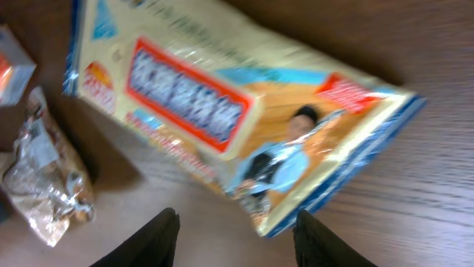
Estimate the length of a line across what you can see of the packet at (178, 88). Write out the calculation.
Actual size ≈ 22.1 cm
Edge pixels: (73, 38), (356, 173)
Apparent size = √((356 − 73)² + (173 − 38)²) = 314 px
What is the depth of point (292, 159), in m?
0.150
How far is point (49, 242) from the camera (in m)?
0.335
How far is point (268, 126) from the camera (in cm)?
14.5
